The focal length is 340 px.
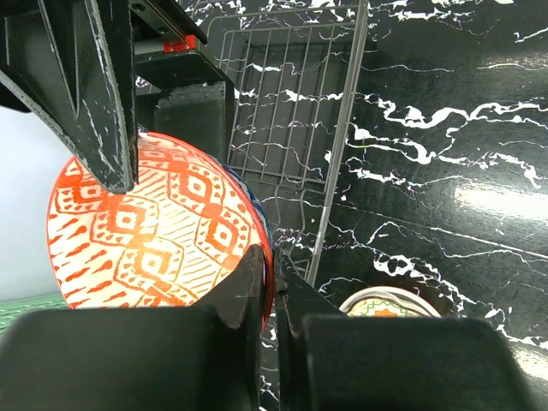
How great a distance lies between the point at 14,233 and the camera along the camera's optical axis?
503 mm

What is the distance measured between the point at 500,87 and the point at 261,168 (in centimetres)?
29.0

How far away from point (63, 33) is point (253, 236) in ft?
0.382

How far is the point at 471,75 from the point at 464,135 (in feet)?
0.211

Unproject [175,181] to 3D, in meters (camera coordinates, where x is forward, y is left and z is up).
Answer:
(0.174, 0.052, 0.014)

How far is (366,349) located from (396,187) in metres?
0.369

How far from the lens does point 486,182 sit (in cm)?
34.1

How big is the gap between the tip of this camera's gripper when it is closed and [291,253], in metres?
0.294

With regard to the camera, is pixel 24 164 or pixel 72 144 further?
pixel 24 164

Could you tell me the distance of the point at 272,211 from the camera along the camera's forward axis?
456 mm

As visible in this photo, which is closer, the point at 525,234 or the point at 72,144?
the point at 72,144

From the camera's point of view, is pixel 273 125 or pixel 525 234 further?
pixel 273 125

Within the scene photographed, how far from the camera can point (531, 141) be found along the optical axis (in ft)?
1.068

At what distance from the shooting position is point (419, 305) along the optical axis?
1.027ft

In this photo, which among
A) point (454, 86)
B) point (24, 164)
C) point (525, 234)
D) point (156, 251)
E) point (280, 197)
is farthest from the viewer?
point (24, 164)

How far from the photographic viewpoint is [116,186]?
12.6 cm

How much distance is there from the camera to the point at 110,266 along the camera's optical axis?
179 mm

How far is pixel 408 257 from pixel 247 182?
234 mm

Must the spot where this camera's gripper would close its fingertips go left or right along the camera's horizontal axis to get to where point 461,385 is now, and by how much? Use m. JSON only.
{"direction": "right", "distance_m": 0.019}

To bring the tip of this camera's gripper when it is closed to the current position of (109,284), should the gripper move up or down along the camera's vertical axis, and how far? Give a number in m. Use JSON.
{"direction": "down", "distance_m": 0.021}

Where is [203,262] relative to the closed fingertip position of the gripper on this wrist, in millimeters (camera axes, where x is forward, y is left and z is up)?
(42, 39, -12)

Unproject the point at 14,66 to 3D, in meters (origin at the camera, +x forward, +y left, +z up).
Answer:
(0.134, 0.106, 0.058)

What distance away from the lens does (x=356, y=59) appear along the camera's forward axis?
40.5 centimetres

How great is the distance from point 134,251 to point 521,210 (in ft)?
1.155

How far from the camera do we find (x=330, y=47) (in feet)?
1.396

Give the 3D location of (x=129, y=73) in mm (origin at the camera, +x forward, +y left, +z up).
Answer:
(128, 56, 52)

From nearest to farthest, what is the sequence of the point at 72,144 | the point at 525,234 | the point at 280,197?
1. the point at 72,144
2. the point at 525,234
3. the point at 280,197
